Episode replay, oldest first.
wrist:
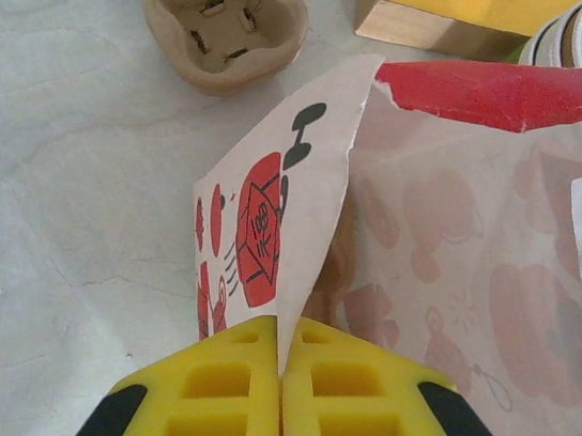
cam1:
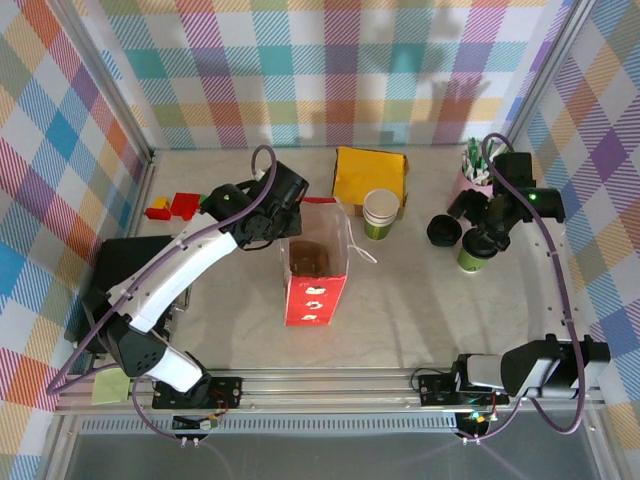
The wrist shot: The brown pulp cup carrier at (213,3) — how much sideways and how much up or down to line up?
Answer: Left: 50 millimeters, up: 53 millimeters
